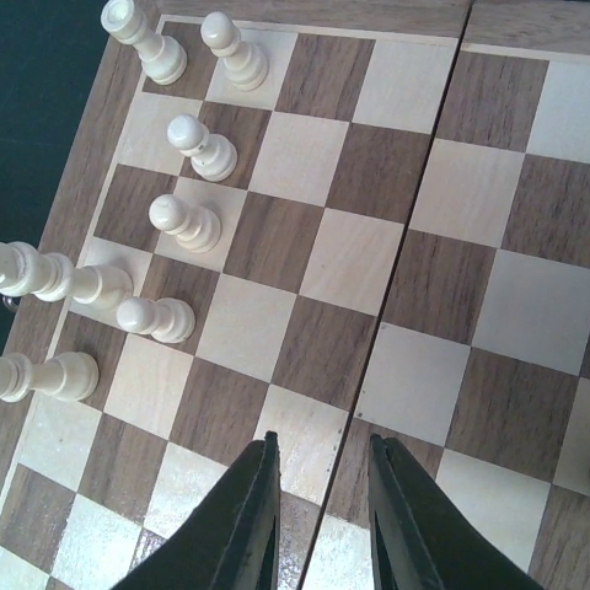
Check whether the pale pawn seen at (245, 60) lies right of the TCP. no
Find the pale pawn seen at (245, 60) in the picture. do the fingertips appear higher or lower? lower
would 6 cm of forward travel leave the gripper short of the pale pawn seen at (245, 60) yes
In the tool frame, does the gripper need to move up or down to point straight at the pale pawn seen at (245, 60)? up
